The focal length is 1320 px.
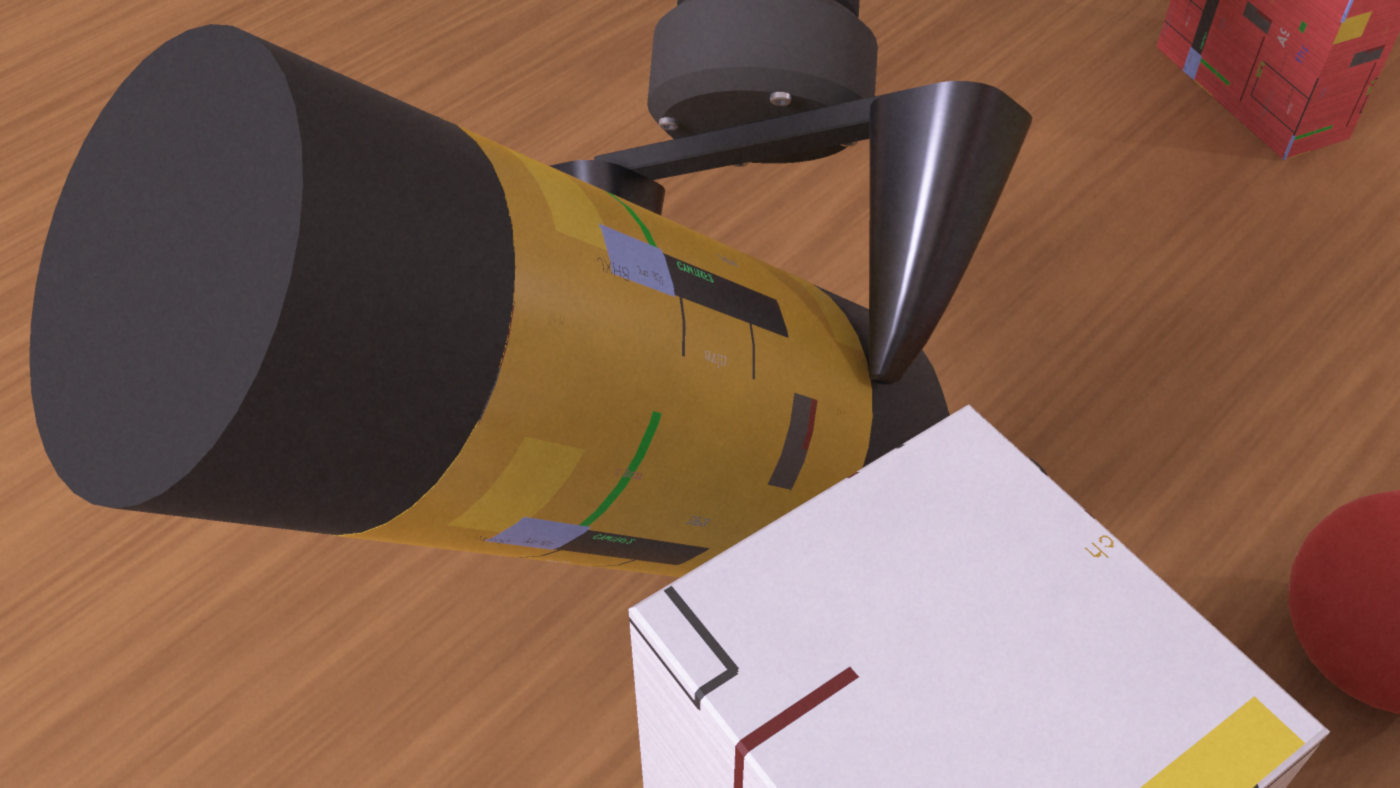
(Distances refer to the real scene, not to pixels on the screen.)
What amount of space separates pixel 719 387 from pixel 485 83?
0.405 m

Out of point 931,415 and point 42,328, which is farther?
point 931,415

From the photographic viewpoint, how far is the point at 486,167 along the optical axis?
0.217 metres

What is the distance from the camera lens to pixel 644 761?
244 mm

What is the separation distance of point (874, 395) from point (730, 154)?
77 millimetres

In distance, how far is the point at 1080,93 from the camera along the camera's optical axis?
60.9 centimetres

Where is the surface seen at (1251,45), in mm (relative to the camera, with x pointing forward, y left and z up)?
(573, -239, 151)

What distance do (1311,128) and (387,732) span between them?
451mm

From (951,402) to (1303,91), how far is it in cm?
21.6

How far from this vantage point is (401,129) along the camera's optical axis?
8.01 inches

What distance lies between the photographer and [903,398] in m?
0.306

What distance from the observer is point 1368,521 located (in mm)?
385

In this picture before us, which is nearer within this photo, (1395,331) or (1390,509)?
(1390,509)

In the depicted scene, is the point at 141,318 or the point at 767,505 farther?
the point at 767,505

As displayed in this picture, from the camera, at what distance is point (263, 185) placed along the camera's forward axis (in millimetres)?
186

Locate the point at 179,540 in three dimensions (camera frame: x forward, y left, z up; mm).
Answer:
(449, 177, -50)

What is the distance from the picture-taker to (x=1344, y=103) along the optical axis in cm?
56.4
